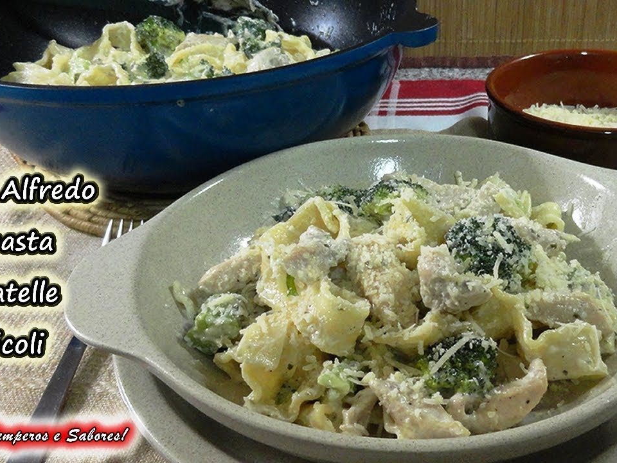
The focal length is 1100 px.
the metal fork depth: 451 mm.
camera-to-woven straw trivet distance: 575 mm.
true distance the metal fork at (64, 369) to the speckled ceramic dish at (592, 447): 212 mm.
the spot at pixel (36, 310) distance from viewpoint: 503 mm.
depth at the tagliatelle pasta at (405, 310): 425 mm.
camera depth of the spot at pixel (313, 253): 430 mm.
